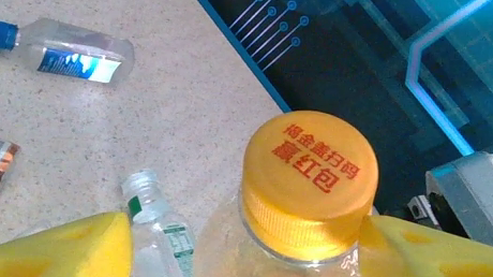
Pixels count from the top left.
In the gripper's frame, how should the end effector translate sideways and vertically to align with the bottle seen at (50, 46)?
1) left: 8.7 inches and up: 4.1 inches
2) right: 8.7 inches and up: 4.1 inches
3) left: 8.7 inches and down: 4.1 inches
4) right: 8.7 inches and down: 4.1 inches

3

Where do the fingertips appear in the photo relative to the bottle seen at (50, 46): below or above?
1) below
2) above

1

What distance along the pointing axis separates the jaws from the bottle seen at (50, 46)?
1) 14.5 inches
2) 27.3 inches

1

